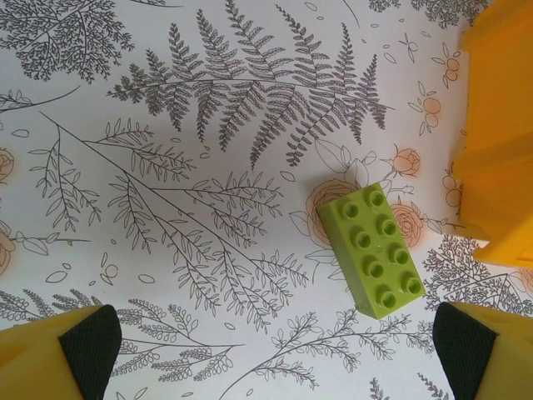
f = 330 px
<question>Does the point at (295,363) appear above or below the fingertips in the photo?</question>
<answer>below</answer>
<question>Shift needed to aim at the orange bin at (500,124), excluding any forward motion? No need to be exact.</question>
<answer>right: 131 mm, up: 30 mm</answer>
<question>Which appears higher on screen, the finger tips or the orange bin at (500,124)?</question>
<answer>the orange bin at (500,124)</answer>
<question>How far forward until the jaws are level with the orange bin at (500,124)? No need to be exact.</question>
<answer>118 mm</answer>
